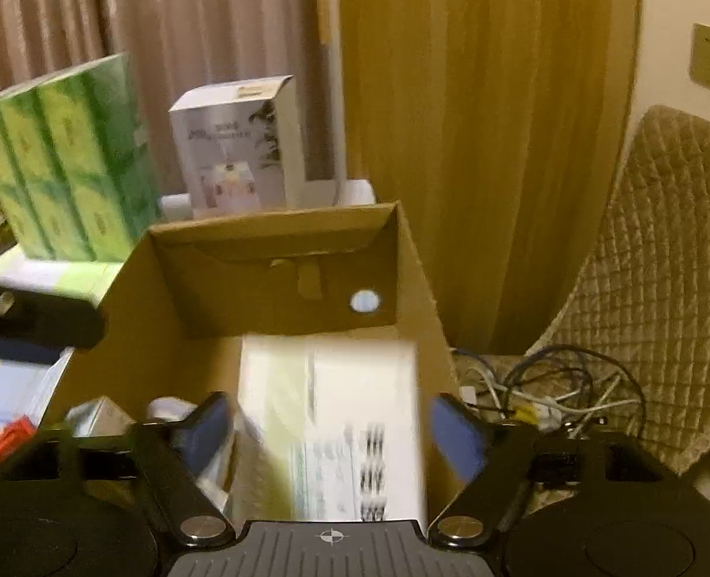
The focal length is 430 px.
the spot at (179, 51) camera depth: 1233 millimeters
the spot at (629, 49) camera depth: 553 millimeters
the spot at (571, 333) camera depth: 741 millimeters
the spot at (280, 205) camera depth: 542 millimeters
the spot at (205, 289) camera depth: 375 millimeters
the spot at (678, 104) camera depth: 491 millimeters
